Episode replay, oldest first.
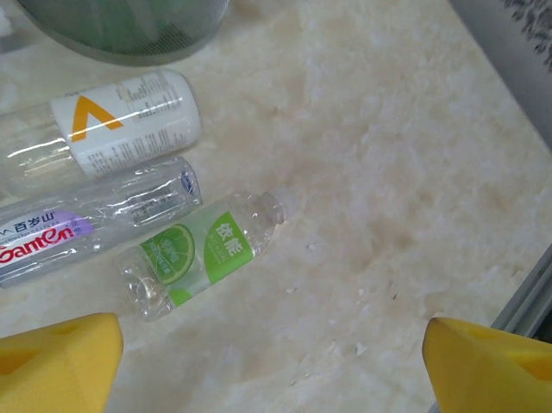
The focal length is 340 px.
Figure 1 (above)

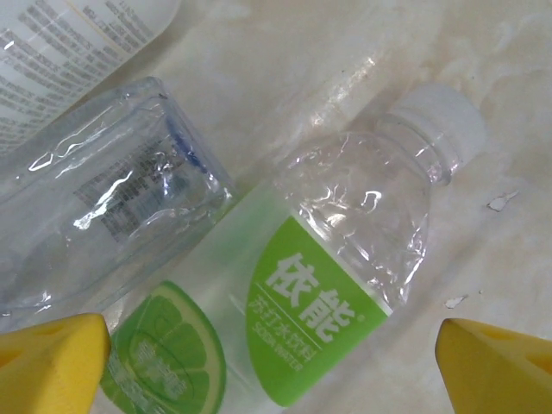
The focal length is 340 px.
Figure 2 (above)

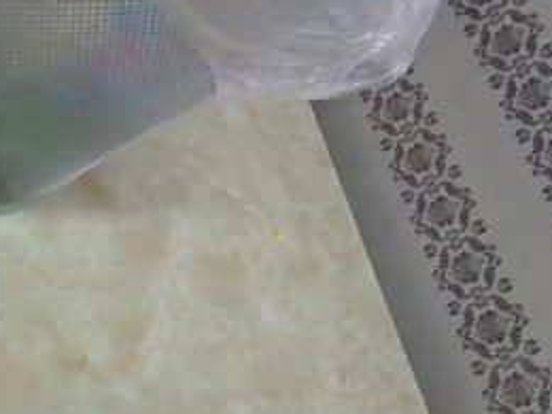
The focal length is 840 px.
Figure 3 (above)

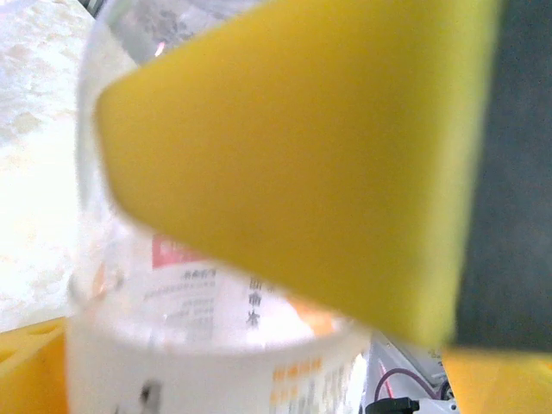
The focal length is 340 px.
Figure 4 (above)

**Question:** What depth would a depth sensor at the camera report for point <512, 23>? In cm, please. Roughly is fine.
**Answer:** ~4 cm.

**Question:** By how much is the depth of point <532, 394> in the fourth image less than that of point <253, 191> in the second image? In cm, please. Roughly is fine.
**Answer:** 4 cm.

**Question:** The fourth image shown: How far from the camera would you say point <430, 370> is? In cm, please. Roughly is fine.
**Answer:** ~69 cm.

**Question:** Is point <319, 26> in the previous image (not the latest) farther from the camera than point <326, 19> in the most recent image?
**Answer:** Yes.

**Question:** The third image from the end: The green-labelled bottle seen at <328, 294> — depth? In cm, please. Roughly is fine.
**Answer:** ~9 cm.

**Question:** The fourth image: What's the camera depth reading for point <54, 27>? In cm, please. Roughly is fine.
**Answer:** ~52 cm.

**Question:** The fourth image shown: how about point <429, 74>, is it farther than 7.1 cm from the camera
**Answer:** No.

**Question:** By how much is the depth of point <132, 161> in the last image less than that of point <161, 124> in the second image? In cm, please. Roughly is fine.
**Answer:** 9 cm.

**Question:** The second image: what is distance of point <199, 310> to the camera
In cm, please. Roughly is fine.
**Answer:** ~9 cm.

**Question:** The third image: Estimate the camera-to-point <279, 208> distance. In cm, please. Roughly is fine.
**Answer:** ~75 cm.

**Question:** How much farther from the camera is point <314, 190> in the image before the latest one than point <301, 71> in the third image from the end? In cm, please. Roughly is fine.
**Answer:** 68 cm.

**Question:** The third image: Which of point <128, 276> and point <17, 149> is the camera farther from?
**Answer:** Point <128, 276>.

